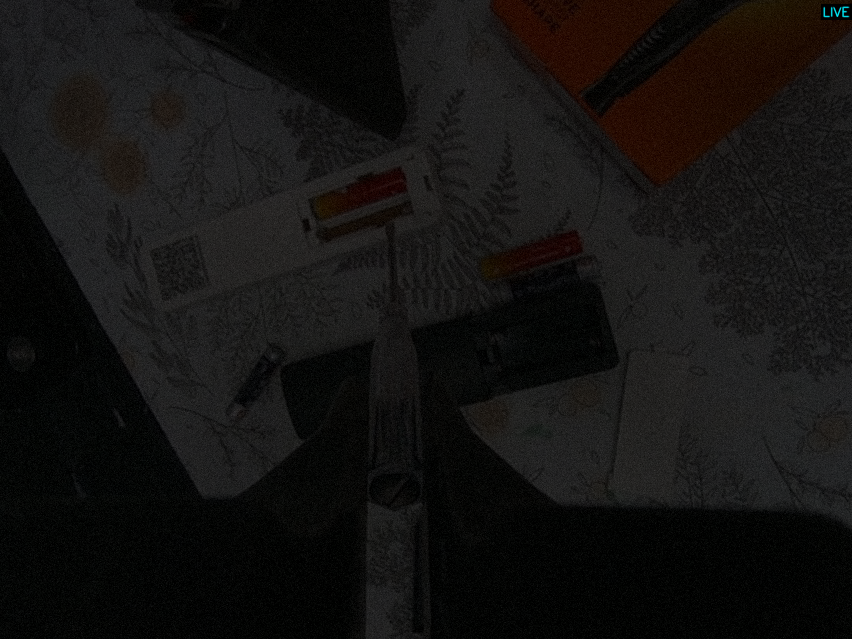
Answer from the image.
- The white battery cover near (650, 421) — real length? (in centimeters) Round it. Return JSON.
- {"estimate_cm": 6}
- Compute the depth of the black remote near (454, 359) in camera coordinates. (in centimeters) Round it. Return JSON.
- {"estimate_cm": 26}
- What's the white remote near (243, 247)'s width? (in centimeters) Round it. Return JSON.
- {"estimate_cm": 4}
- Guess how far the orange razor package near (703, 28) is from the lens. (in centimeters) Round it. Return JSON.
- {"estimate_cm": 22}
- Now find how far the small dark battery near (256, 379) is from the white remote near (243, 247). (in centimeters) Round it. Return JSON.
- {"estimate_cm": 6}
